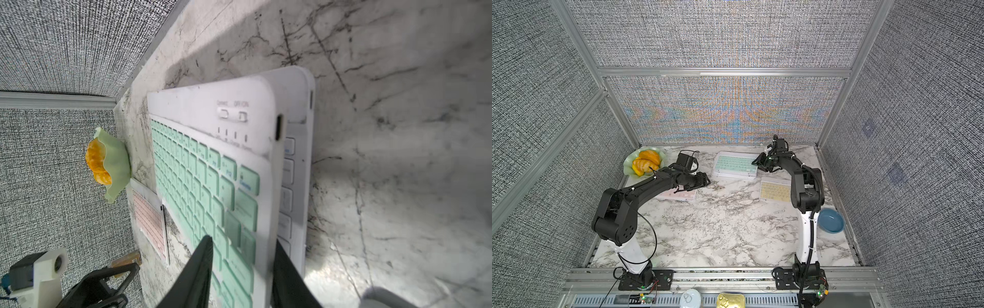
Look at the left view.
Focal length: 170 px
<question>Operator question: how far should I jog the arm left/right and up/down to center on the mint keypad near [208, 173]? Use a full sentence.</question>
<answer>In the wrist camera view, aligning the jaws with the mint keypad near [208, 173] takes a move of 2.1 centimeters left and 2.4 centimeters up.</answer>
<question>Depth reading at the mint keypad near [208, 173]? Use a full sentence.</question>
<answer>The mint keypad near [208, 173] appears at a camera distance of 11.3 centimeters.</answer>
